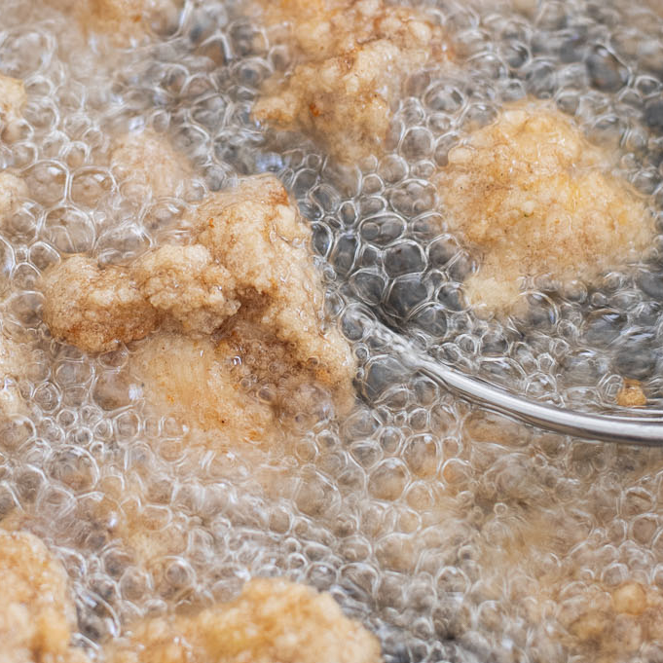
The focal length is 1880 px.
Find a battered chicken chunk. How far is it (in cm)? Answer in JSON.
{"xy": [218, 294], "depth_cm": 38.8}
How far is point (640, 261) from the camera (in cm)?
42.1
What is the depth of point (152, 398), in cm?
40.0
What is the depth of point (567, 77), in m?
0.442
